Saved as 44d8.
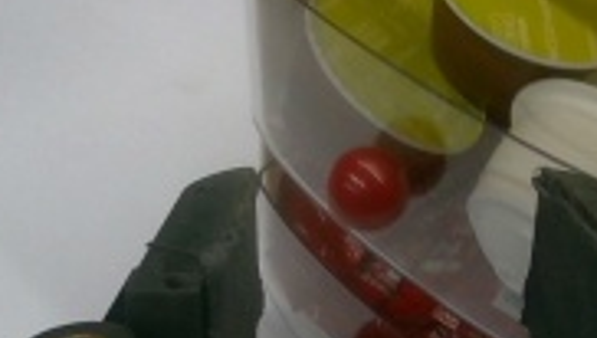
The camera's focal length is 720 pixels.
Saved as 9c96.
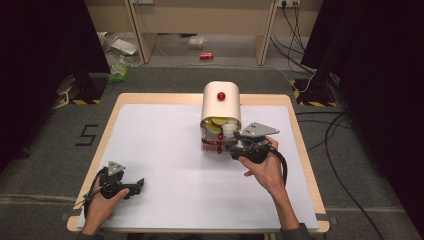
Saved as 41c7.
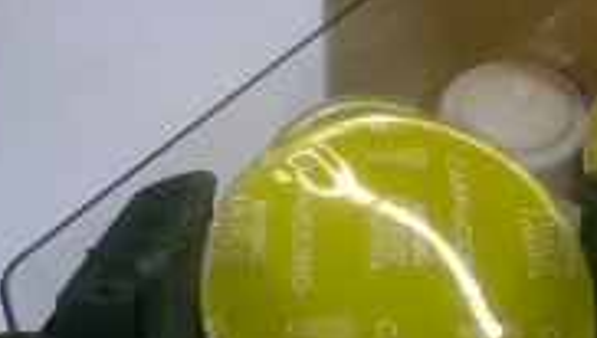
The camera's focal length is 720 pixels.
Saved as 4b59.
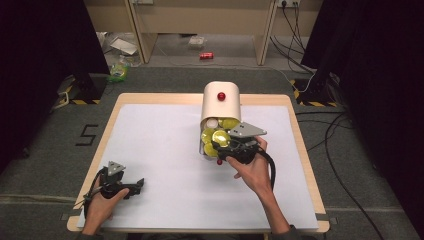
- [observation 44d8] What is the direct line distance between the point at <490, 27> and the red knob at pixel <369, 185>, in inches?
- 1.9 in
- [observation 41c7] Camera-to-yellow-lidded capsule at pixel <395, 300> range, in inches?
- 3.3 in
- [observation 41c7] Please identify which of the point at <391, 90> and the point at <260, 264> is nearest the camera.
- the point at <260, 264>
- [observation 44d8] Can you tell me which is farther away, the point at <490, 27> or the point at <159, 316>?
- the point at <490, 27>
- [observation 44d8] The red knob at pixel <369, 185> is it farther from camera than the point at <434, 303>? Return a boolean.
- false
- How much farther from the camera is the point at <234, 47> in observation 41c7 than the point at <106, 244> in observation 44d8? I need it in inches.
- 4.9 in
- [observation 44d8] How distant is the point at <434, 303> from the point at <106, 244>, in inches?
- 7.0 in
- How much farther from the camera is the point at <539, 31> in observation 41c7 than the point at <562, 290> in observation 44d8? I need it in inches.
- 4.7 in
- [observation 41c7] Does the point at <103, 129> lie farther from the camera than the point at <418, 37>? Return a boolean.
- true
